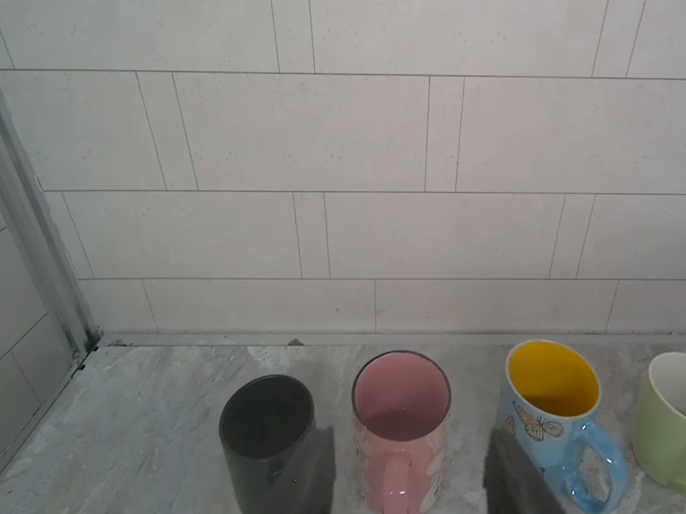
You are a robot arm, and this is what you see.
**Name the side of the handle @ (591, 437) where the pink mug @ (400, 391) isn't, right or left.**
right

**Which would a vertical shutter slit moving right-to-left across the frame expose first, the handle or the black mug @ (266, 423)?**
the handle

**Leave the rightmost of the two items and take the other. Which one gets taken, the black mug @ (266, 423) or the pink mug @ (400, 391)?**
the black mug

